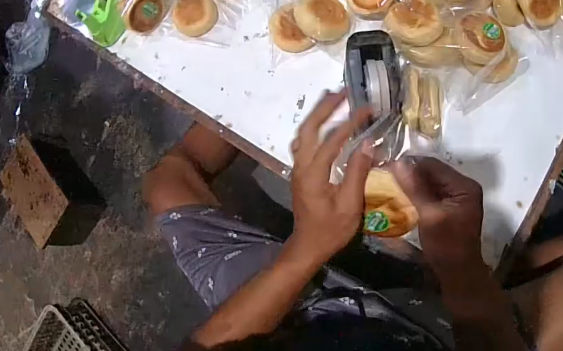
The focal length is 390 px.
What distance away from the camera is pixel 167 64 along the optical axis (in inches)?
27.13

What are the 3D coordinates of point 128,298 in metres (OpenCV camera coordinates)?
(-0.410, 0.325, 0.926)

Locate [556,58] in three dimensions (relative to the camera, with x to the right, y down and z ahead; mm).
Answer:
(472, -204, 517)

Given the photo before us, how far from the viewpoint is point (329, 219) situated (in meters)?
0.341

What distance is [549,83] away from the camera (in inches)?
20.56

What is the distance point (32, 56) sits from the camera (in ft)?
3.337

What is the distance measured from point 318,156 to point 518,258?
0.397 meters

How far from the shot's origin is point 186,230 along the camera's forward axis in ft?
1.956

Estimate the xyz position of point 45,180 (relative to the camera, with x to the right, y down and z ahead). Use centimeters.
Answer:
(-57.5, 1.5, 80.7)

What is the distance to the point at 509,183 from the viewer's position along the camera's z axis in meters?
0.532

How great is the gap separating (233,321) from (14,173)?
801mm

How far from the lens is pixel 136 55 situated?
701mm

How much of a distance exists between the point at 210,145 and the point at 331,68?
25.8cm

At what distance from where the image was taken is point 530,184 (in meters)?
0.522

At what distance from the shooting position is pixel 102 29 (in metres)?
0.665
